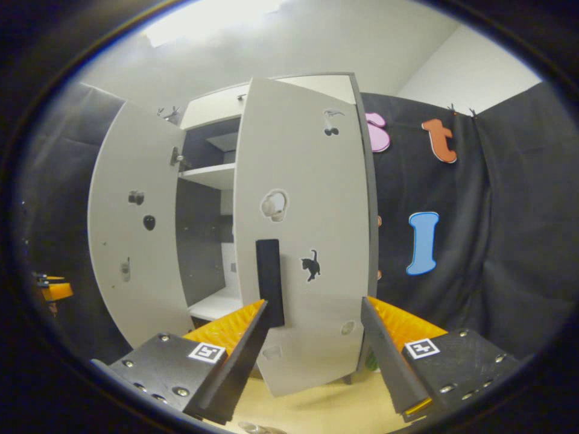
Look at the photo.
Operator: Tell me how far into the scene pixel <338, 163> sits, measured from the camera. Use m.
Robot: 0.340m
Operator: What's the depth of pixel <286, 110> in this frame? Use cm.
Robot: 30.0cm
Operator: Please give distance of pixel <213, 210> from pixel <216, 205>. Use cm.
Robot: 2.8cm
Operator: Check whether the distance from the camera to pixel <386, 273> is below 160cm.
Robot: yep
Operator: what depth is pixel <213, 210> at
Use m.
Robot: 0.673m
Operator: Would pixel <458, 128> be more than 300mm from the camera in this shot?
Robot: yep
